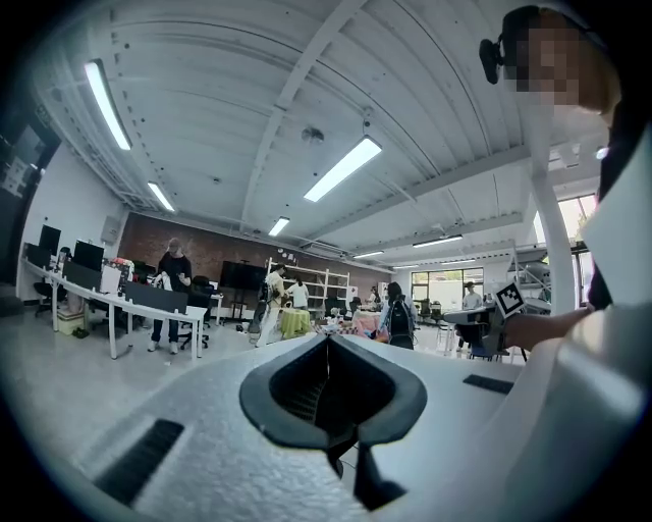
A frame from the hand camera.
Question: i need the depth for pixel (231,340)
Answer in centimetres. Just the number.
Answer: 265.4

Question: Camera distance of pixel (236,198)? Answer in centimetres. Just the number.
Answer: 277.5

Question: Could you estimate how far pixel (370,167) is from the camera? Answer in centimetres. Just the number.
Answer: 185.1

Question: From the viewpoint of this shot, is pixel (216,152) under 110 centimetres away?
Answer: No.

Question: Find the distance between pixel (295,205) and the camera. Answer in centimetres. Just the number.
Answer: 302.0

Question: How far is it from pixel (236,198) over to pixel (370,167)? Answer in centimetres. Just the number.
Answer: 257.9

